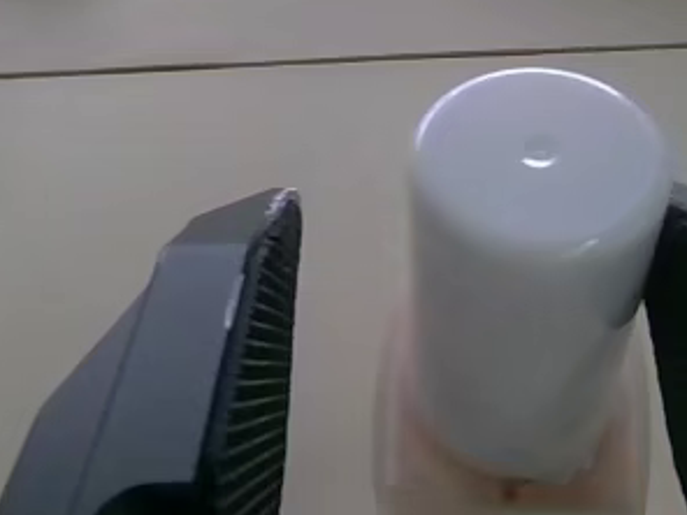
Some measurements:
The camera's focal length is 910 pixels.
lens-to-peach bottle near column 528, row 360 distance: 8.8 centimeters
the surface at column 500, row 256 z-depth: 7.9 centimeters
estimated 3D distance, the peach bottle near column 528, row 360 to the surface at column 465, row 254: 1.4 centimeters
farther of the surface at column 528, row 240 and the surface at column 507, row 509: the surface at column 507, row 509
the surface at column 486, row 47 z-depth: 23.0 centimeters
